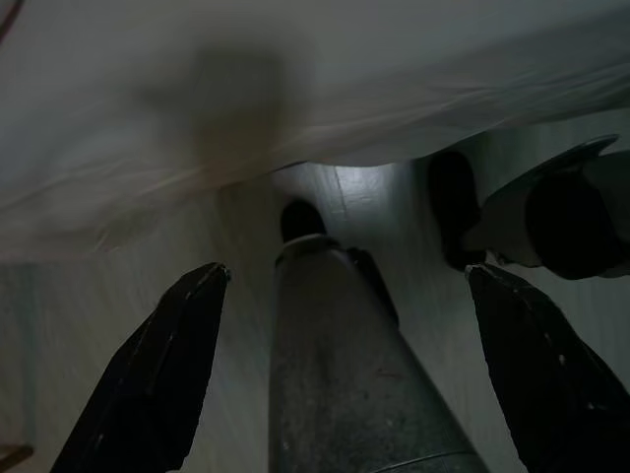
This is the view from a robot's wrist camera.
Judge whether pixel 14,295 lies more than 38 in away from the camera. no
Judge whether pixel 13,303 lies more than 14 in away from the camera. yes
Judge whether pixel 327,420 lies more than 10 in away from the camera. no
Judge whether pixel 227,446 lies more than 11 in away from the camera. yes
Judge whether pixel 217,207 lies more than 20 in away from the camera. yes
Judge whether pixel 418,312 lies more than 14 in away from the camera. yes
